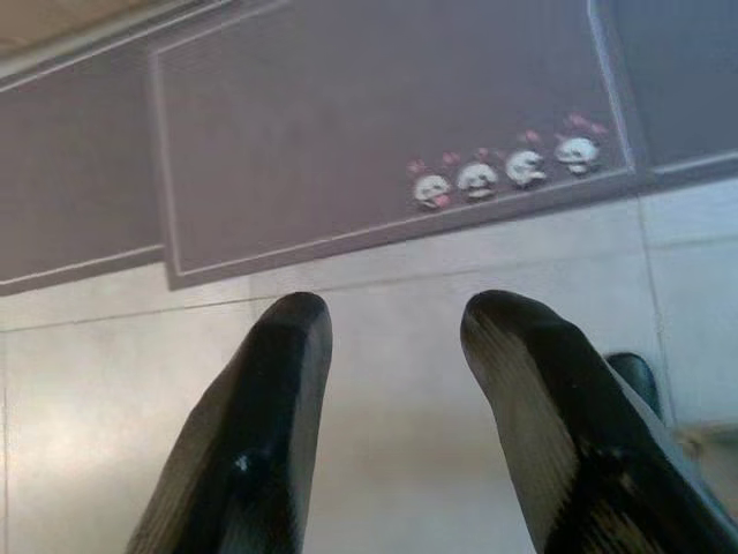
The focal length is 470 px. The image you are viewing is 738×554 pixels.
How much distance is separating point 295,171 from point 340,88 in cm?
13.9

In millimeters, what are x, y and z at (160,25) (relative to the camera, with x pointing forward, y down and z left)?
(828, -447, 378)

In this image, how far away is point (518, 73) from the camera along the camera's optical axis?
1.984ft

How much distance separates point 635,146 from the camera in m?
0.559

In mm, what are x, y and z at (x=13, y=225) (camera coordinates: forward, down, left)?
(914, -101, 707)

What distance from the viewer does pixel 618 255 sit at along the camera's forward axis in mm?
563

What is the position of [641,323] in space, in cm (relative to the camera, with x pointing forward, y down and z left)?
(55.3, 5.6, -32.0)

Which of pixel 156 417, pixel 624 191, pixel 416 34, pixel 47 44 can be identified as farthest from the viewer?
pixel 47 44

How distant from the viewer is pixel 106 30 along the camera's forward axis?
2.840ft

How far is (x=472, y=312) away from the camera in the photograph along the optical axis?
3.90 inches

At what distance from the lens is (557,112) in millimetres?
586

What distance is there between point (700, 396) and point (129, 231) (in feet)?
2.889

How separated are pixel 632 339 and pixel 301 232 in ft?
1.523

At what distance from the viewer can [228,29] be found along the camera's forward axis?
77.5 cm

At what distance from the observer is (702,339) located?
535 mm

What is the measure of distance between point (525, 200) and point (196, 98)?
56.6 centimetres

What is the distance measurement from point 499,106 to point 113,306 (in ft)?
2.365

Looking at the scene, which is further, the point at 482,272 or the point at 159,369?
the point at 159,369

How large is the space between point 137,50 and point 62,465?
2.541 ft

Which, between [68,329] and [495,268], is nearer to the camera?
[495,268]

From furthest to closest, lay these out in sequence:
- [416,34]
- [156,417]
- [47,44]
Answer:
[47,44], [156,417], [416,34]

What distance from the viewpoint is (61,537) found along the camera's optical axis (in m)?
0.852

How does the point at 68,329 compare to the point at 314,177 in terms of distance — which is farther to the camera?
the point at 68,329
